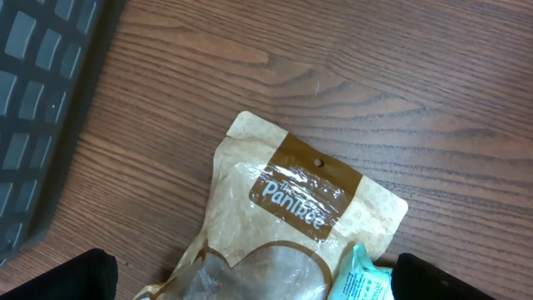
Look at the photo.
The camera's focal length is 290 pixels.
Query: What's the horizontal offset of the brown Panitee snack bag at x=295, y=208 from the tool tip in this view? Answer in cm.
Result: Just about 3.5 cm right.
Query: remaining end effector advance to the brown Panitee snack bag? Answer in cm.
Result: About 11.5 cm.
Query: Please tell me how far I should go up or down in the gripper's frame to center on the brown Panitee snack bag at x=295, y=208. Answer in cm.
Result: Shift 5.8 cm down.
